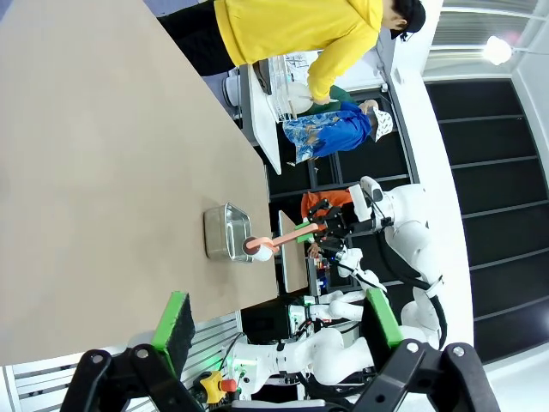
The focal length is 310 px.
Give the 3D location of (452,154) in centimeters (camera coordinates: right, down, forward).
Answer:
(295.1, -93.5, 451.9)

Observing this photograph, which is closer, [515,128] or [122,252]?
[122,252]

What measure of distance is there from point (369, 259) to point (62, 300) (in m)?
4.705

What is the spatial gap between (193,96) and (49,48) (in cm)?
44.2

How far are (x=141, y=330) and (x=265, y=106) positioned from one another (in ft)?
5.188

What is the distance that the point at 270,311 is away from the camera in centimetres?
202.4

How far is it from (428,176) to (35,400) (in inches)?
202.68

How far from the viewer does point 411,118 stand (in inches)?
187.57

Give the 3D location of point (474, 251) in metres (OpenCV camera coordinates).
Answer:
(3.141, 0.631, 4.151)

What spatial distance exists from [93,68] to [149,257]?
286mm

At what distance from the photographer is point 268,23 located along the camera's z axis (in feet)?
3.540

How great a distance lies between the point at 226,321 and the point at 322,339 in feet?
1.098

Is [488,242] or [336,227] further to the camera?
[488,242]

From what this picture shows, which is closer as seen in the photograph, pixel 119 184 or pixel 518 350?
pixel 119 184

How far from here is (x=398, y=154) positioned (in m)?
4.932

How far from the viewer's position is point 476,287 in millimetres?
4029

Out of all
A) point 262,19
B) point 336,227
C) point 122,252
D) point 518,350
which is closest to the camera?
point 122,252

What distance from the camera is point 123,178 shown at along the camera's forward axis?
40.1 cm

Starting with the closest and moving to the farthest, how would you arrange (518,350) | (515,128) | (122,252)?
(122,252) < (518,350) < (515,128)

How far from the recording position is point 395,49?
4.208m

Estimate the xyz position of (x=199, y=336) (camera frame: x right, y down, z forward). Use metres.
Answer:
(-0.211, 0.355, 0.819)

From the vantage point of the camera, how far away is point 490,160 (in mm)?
4301

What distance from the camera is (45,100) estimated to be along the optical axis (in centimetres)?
26.0
